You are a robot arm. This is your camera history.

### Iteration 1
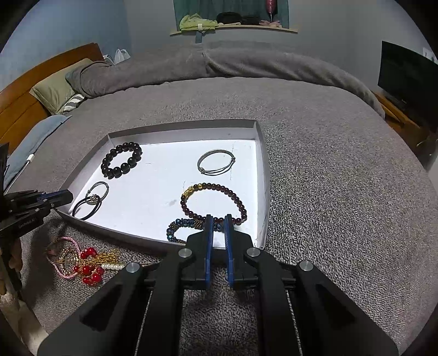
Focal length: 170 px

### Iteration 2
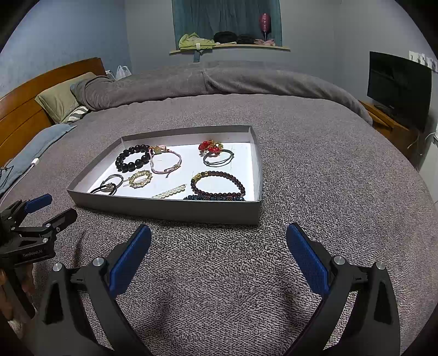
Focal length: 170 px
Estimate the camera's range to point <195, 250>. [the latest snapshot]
157 mm
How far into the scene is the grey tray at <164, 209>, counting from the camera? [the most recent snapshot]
171 mm
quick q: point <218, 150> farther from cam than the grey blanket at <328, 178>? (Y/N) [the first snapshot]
Y
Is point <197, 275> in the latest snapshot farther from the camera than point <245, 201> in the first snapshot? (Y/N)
N
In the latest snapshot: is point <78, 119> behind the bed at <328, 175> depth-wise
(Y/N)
Y
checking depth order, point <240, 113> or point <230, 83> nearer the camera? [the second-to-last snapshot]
point <240, 113>
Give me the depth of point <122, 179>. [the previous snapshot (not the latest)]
231 mm
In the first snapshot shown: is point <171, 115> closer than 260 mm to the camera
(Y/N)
N
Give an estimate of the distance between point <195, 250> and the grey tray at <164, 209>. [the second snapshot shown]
54 mm
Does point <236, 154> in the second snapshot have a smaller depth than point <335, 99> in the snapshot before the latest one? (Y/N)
Y
